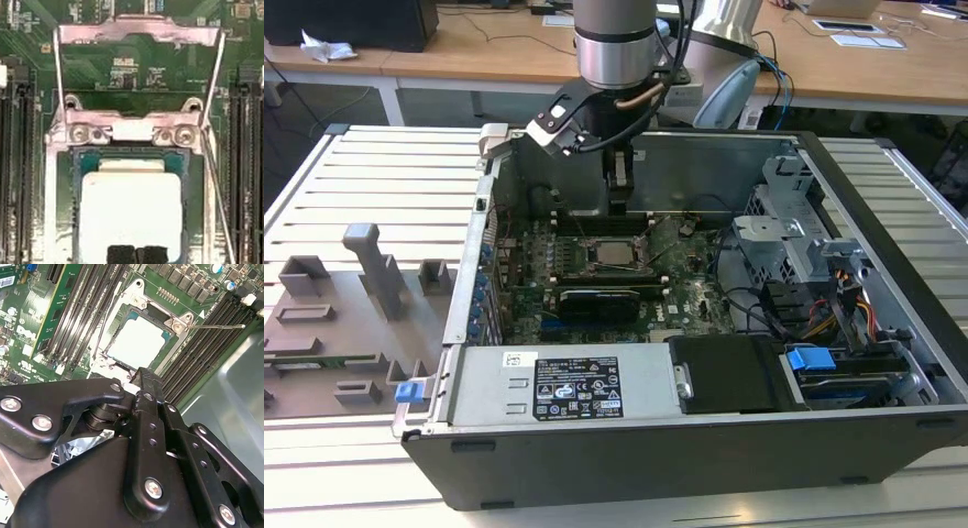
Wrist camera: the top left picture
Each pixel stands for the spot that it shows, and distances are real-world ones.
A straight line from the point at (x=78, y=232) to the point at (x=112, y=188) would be 0.025 m long.
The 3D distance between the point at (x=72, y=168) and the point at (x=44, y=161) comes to 0.013 m.
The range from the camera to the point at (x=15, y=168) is 0.243 m.
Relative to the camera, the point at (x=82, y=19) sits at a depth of 0.241 m.
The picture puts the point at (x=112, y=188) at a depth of 0.238 m.
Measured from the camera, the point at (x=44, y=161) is 0.244 m away.
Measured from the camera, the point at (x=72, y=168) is 0.244 m away.
